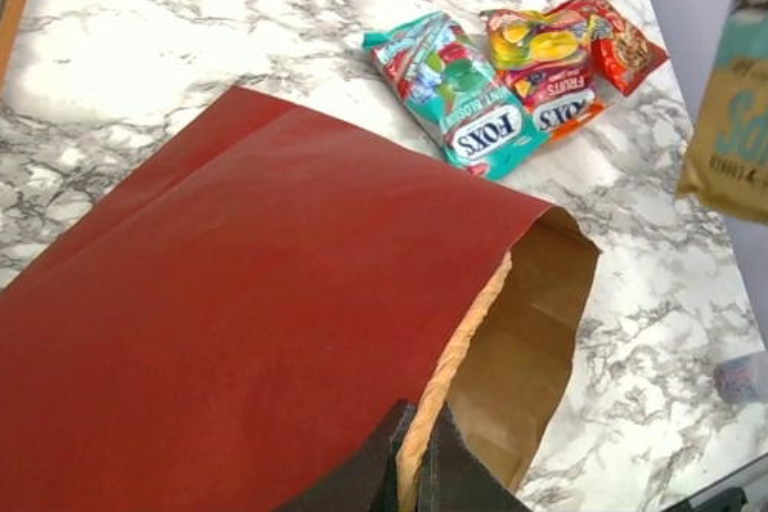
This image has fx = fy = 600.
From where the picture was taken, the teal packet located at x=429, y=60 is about 53.9 centimetres away.
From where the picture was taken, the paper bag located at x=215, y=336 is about 19.3 centimetres away.
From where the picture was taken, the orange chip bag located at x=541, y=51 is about 61.8 centimetres away.
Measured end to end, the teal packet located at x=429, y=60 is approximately 16.4 centimetres.
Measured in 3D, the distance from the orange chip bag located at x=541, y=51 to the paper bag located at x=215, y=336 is 54.5 centimetres.
